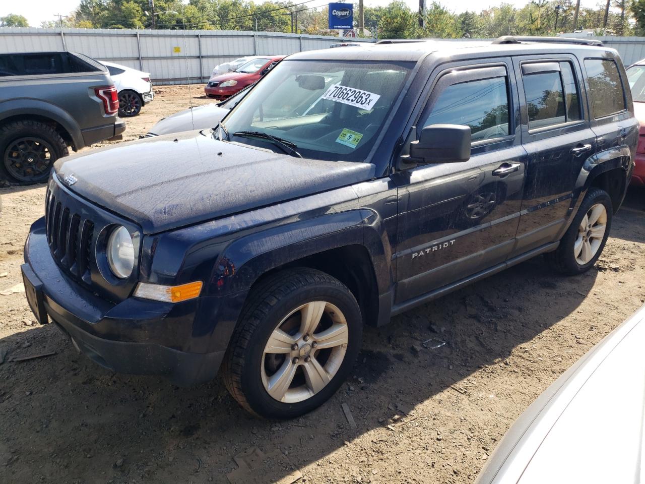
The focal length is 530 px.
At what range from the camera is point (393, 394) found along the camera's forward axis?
3.15 metres

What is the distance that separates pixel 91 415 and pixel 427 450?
5.91 ft

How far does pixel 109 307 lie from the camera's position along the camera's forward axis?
241 cm

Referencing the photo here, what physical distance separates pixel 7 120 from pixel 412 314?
5.96 meters

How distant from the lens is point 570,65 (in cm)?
416

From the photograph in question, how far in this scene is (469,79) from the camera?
133 inches

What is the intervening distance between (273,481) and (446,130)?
6.38 ft

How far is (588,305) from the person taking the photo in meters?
4.31

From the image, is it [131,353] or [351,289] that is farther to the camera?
[351,289]

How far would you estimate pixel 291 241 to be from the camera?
2539 mm

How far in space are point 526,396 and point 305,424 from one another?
1346mm

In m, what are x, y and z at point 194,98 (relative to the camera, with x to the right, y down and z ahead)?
(-4.66, -5.20, 19.36)

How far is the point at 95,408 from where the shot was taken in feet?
9.68

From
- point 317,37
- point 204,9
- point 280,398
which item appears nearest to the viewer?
point 280,398

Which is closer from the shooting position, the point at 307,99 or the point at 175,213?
the point at 175,213

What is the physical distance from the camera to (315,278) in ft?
8.87

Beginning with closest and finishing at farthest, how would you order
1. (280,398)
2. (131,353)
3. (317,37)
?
(131,353)
(280,398)
(317,37)

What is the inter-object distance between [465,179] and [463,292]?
1.45 m

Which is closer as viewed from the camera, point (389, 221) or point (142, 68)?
point (389, 221)

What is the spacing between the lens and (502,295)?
4477 mm

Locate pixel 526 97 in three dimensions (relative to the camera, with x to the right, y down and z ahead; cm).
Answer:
(143, -101, 375)

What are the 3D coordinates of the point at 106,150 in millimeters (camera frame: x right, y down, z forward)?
(-1383, -585, 3408)

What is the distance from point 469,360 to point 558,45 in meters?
2.62
